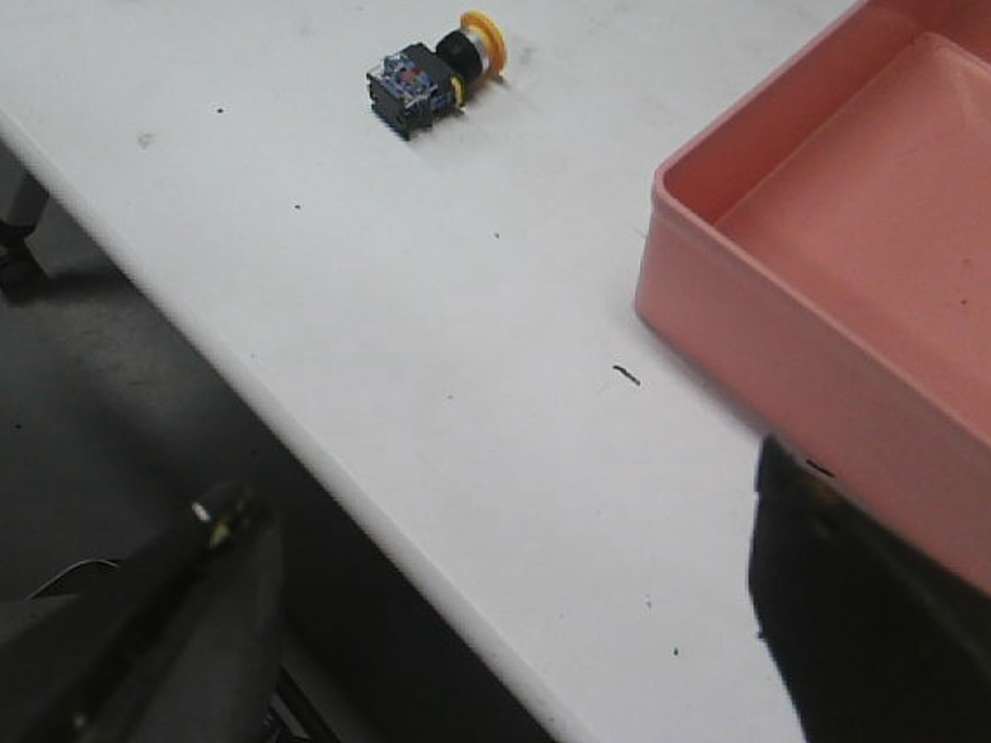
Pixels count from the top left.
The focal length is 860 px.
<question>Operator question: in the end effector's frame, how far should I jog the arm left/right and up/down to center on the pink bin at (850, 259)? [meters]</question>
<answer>To line the gripper up with the pink bin at (850, 259) in its own frame, it should move 0.182 m to the right and 0.066 m down.</answer>
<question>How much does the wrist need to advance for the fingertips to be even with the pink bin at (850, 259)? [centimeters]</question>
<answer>Depth-wise, along the approach, the pink bin at (850, 259) lies in front of the fingers by 33.6 cm.</answer>
